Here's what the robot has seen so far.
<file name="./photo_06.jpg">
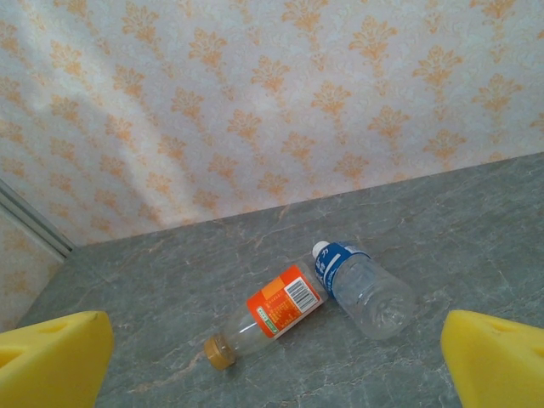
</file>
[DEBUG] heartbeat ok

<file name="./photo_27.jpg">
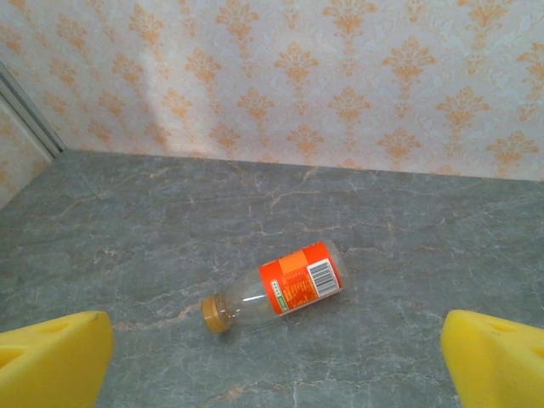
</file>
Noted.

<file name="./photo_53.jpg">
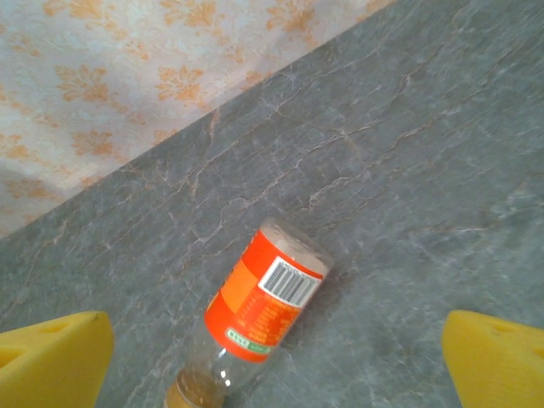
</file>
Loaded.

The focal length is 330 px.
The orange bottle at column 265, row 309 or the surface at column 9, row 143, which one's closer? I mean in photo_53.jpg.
the orange bottle at column 265, row 309
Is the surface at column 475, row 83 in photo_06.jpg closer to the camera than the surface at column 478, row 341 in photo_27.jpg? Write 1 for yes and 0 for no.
0
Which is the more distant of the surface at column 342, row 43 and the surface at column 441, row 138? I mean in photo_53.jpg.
the surface at column 342, row 43
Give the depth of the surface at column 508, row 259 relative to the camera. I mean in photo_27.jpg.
37.4cm
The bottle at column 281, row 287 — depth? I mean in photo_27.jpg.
33.7cm
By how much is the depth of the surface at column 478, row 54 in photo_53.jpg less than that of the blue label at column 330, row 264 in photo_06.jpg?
13.4cm
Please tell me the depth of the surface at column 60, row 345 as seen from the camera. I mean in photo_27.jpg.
7.3cm
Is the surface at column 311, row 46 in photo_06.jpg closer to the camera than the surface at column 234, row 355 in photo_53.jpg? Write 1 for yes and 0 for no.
0
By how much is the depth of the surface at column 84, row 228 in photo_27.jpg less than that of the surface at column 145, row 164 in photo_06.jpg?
8.5cm
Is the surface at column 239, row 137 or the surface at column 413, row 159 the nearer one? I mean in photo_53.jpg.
the surface at column 413, row 159
